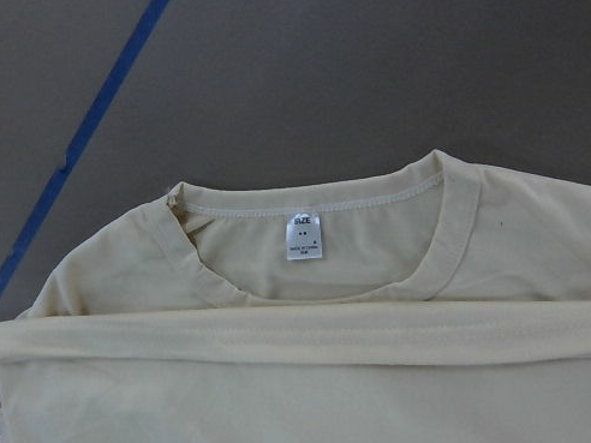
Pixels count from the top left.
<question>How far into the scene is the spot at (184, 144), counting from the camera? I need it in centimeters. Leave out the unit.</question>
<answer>33.4</answer>
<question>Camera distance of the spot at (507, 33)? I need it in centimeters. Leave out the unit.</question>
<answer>28.0</answer>
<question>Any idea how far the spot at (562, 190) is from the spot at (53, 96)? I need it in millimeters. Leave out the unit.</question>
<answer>303</answer>
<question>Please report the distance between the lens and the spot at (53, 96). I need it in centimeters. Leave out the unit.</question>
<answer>35.3</answer>
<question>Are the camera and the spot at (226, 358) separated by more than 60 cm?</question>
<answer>No</answer>
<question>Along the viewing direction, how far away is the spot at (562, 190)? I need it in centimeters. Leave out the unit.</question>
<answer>28.0</answer>
